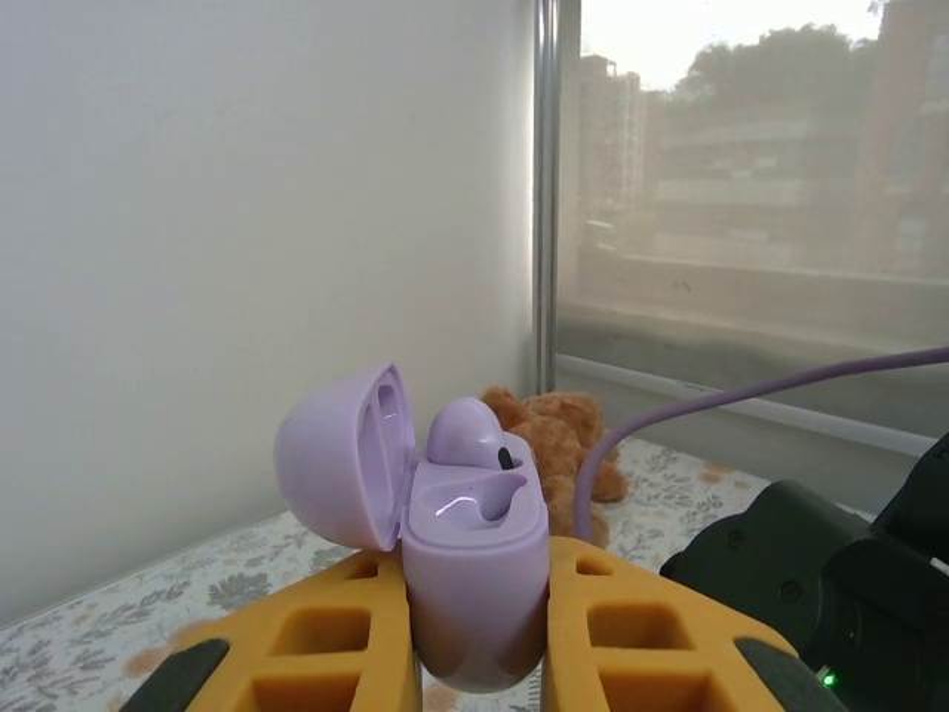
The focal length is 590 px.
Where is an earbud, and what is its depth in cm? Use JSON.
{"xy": [466, 436], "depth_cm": 10.1}
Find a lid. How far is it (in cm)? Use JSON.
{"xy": [344, 448], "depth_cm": 7.6}
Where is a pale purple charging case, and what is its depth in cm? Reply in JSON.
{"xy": [353, 478], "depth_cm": 7.5}
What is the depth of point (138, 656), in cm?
49.2
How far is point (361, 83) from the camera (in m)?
0.727
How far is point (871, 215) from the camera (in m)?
0.703
